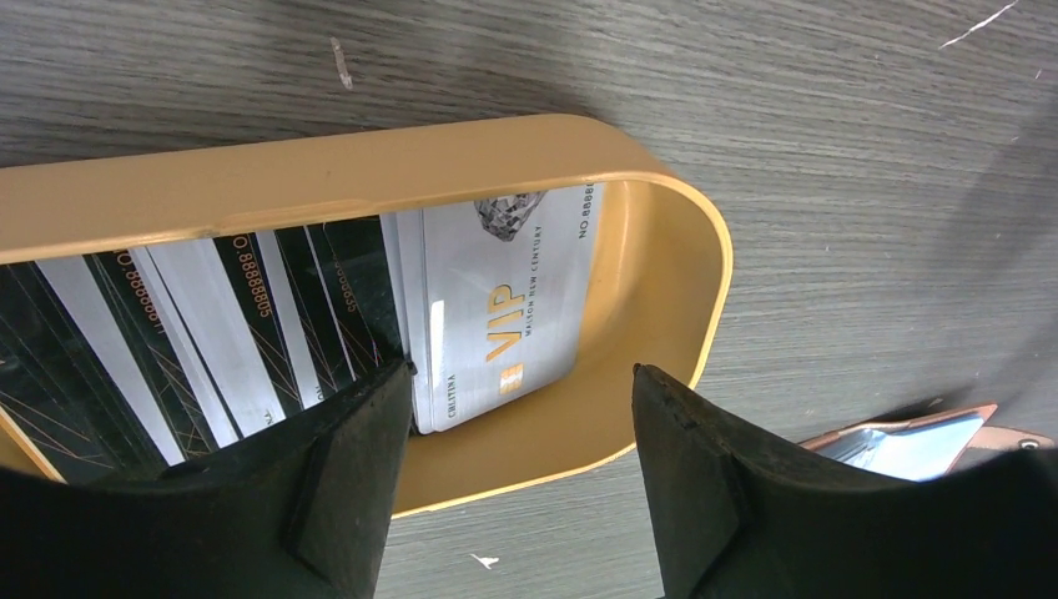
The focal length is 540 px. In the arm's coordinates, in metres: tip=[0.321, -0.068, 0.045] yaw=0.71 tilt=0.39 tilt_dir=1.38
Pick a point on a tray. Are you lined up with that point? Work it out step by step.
Tray: at (312, 162)
Going straight down, the gripper lands at: (508, 342)
Offset right in the picture ≈ -0.041 m
Offset up in the picture ≈ 0.061 m
Picture right, in the arm's axes = (cos(yaw), sin(yaw)) = (cos(0.71), sin(0.71)) = (0.758, 0.652)
Picture up, in the arm's axes = (-sin(yaw), cos(yaw)) = (-0.652, 0.758)
Move = offset right × picture right + offset up × picture up = -0.041 × (0.758, 0.652) + 0.061 × (-0.652, 0.758) = (-0.071, 0.020) m
Goal = tip + move = (0.321, -0.068) + (-0.071, 0.020) = (0.250, -0.048) m
Distance to move = √((-0.071)² + 0.020²) = 0.074 m
Lined up (within 0.02 m)? 0.074 ≥ 0.02, so no
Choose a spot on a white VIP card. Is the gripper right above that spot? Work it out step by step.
White VIP card: at (507, 307)
Going straight down, the gripper lands at: (508, 342)
Offset right in the picture ≈ -0.001 m
Offset up in the picture ≈ 0.013 m
Picture right, in the arm's axes = (cos(yaw), sin(yaw)) = (cos(0.71), sin(0.71)) = (0.758, 0.652)
Picture up, in the arm's axes = (-sin(yaw), cos(yaw)) = (-0.652, 0.758)
Move = offset right × picture right + offset up × picture up = -0.001 × (0.758, 0.652) + 0.013 × (-0.652, 0.758) = (-0.009, 0.009) m
Goal = tip + move = (0.321, -0.068) + (-0.009, 0.009) = (0.312, -0.059) m
Distance to move = √((-0.009)² + 0.009²) = 0.013 m
Lined up (within 0.02 m)? 0.013 < 0.02, so yes
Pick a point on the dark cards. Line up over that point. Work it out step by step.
Dark cards: at (265, 327)
Going straight down, the gripper lands at: (508, 342)
Offset right in the picture ≈ -0.061 m
Offset up in the picture ≈ 0.023 m
Picture right, in the arm's axes = (cos(yaw), sin(yaw)) = (cos(0.71), sin(0.71)) = (0.758, 0.652)
Picture up, in the arm's axes = (-sin(yaw), cos(yaw)) = (-0.652, 0.758)
Move = offset right × picture right + offset up × picture up = -0.061 × (0.758, 0.652) + 0.023 × (-0.652, 0.758) = (-0.061, -0.022) m
Goal = tip + move = (0.321, -0.068) + (-0.061, -0.022) = (0.260, -0.090) m
Distance to move = √((-0.061)² + (-0.022)²) = 0.065 m
Lined up before the move (within 0.02 m)? 0.065 ≥ 0.02, so no
